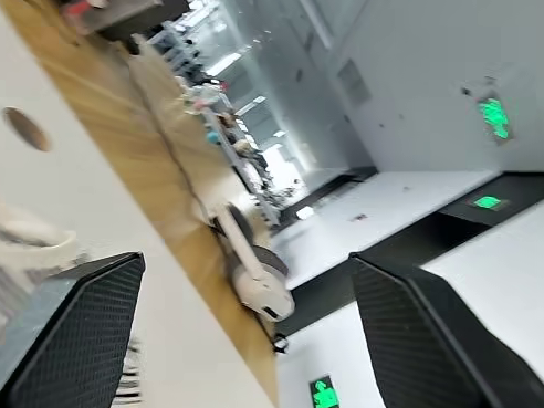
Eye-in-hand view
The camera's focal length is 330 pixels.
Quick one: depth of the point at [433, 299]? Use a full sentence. Seen from the camera, the point at [433, 299] lies at a depth of 0.067m.
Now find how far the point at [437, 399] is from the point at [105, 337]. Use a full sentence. The distance of the point at [105, 337] from the point at [437, 399] is about 0.072m.
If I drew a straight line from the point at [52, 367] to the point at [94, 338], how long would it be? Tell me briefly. Straight-line distance, the point at [52, 367] to the point at [94, 338]: 0.014m.
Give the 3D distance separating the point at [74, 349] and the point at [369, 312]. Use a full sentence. The point at [74, 349] and the point at [369, 312] are 0.071m apart.
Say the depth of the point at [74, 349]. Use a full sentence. The distance between the camera and the point at [74, 349] comes out to 0.062m.
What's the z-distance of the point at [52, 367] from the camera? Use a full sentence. From where the picture was taken, the point at [52, 367] is about 0.055m away.
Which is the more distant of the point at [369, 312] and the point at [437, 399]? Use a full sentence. In terms of distance to the camera, between the point at [369, 312] and the point at [437, 399] the larger belongs to the point at [369, 312].
